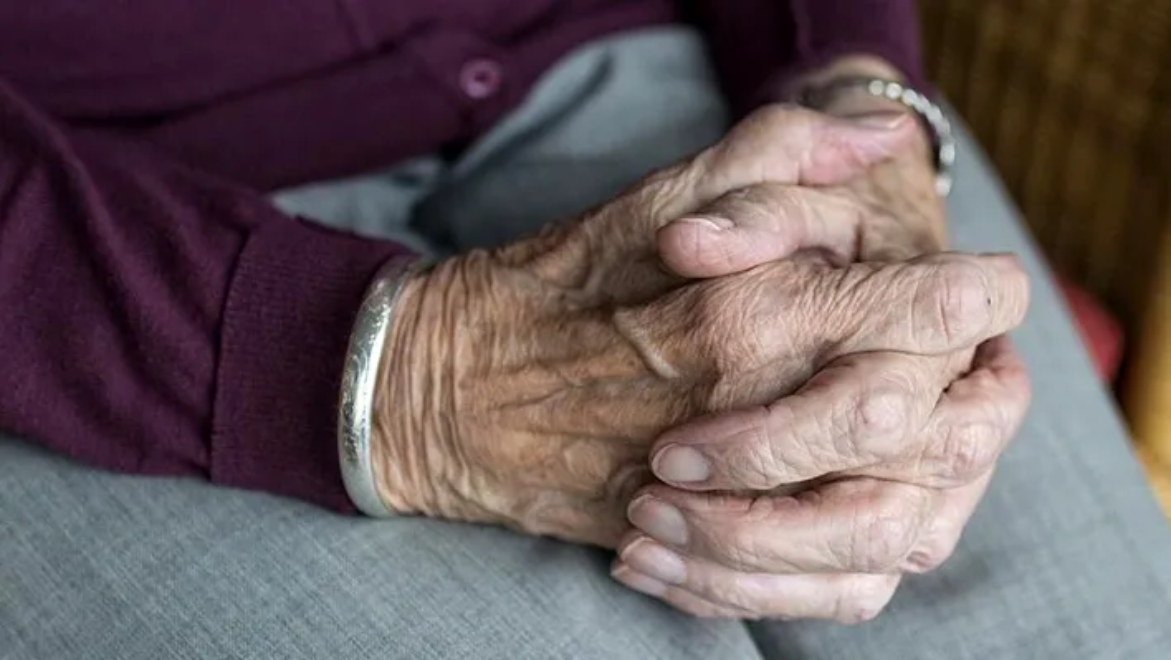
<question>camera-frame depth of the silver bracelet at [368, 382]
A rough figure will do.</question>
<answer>about 57 cm</answer>
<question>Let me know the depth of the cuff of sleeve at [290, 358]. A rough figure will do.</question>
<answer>about 57 cm</answer>
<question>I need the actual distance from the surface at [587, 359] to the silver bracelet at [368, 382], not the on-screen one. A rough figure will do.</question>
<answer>about 6 cm</answer>
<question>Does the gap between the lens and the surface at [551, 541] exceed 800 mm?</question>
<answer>no</answer>
